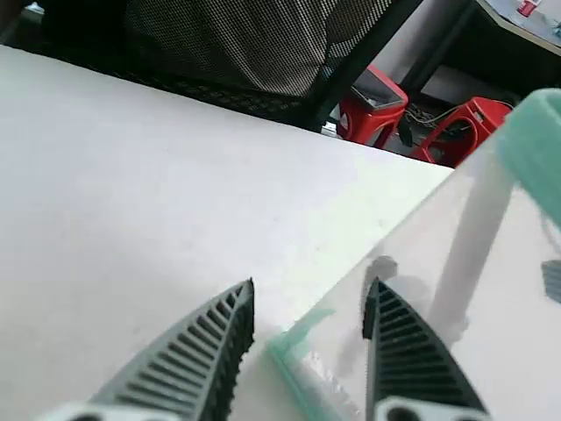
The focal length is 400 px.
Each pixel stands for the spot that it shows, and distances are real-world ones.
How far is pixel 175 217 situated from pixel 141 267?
1.68 inches

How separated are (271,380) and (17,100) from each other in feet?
0.81

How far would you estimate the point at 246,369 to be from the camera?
228 mm

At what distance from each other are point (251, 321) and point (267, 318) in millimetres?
128

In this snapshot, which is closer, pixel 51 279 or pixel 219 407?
pixel 219 407

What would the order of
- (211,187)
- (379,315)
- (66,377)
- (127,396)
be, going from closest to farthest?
(127,396) → (379,315) → (66,377) → (211,187)

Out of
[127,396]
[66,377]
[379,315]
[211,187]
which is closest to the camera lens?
[127,396]

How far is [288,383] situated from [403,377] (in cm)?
15.9

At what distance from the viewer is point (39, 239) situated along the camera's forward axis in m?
0.23

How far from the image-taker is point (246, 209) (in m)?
0.29

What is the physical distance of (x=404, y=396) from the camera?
84 mm

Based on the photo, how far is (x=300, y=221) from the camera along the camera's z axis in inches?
12.01

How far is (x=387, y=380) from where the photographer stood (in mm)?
88

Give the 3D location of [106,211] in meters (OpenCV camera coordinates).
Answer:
(-0.104, 0.003, 0.249)

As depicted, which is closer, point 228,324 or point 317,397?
point 228,324

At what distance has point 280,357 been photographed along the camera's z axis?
0.24 meters

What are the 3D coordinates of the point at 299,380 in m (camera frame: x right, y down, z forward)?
(0.016, 0.100, 0.230)

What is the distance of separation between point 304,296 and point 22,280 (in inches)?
6.51

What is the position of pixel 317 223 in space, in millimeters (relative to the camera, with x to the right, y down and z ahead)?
(35, 13, 310)

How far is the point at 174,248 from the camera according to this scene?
253 millimetres

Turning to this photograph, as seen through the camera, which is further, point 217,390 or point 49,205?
point 49,205

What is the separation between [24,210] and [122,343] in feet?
0.32

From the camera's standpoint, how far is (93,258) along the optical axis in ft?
0.75
